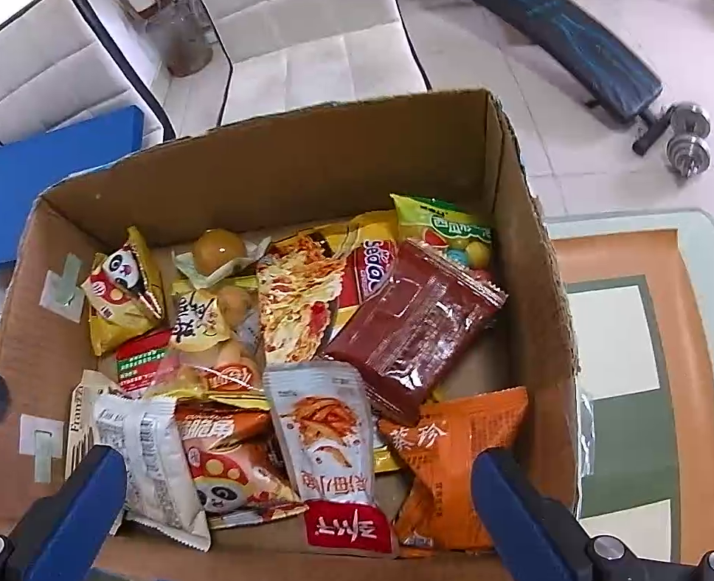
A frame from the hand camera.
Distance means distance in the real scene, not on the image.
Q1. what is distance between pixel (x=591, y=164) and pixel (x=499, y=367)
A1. 1.087 meters

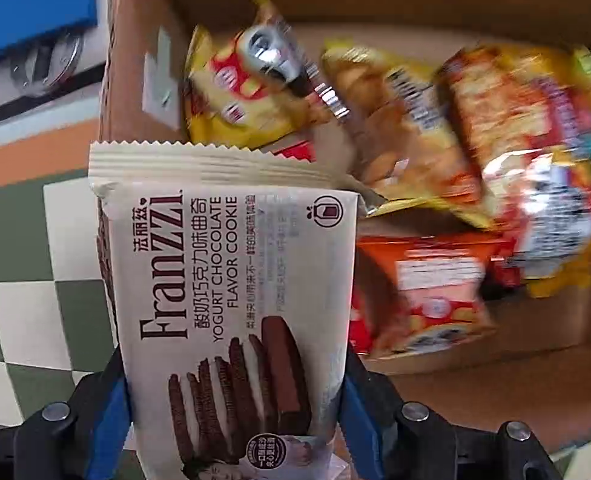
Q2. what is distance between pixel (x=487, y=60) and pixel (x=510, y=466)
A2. 0.219 meters

